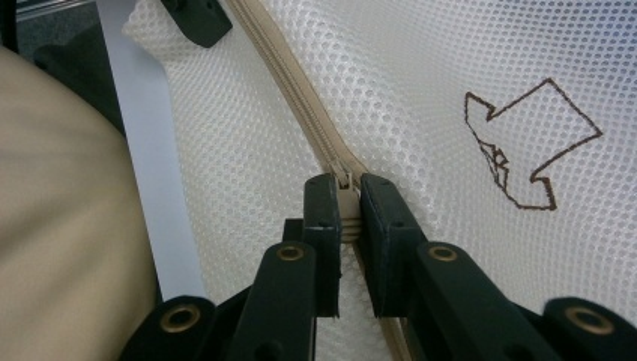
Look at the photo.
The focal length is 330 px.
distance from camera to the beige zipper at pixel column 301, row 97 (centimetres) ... 11.3
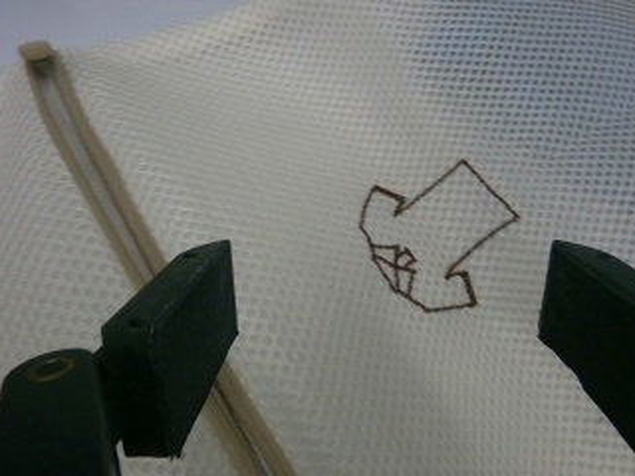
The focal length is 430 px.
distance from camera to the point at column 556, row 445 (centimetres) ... 15.3
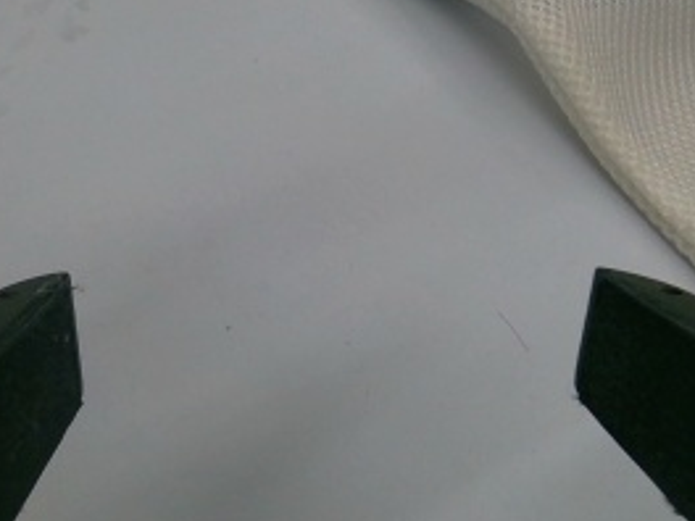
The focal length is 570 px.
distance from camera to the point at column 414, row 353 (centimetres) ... 16.3
